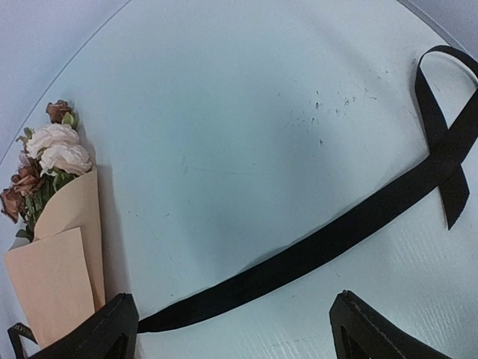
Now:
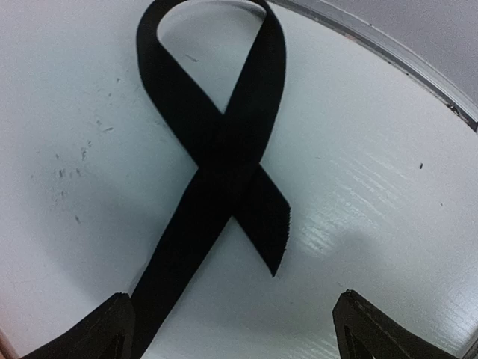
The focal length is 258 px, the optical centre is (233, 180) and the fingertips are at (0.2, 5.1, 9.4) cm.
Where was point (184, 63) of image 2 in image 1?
[432, 88]
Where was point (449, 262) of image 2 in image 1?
out of view
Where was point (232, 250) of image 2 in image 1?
[428, 206]
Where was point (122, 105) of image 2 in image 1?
[387, 89]
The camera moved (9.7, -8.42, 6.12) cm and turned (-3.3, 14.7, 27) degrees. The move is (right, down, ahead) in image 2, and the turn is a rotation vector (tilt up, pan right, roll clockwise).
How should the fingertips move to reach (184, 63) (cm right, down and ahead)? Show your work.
In image 1: (432, 88)
Lens distortion: too large to triangulate
Depth ~ 13.1 cm
Right of the camera ~ -2.7 cm
Down from the camera ~ -6.5 cm
Offset = (right, down, depth) - fingertips = (-2.7, -6.5, 13.1) - (0.2, 5.1, 9.4) = (-2.9, -11.6, 3.7) cm
Would the fingertips close on that exact spot? no
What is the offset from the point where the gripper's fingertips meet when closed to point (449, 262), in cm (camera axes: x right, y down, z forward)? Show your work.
In image 1: out of view, so can't triangulate
Depth ~ 10.2 cm
Right of the camera ~ 11.9 cm
Down from the camera ~ 4.6 cm
Offset = (right, down, depth) - fingertips = (11.9, 4.6, 10.2) - (0.2, 5.1, 9.4) = (11.7, -0.5, 0.8) cm
Would the fingertips close on that exact spot? no
